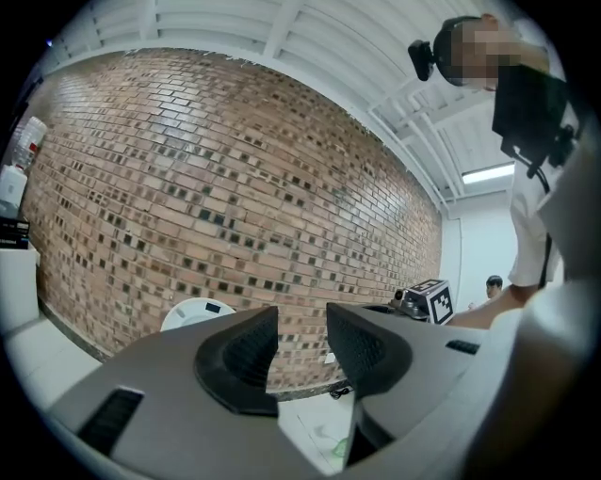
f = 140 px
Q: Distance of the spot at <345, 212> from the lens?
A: About 95.6 centimetres.
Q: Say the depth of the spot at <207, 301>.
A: 42.1 centimetres, roughly.
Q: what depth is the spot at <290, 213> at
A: Around 79.0 centimetres.
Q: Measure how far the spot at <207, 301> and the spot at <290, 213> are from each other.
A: It's about 58.3 centimetres.
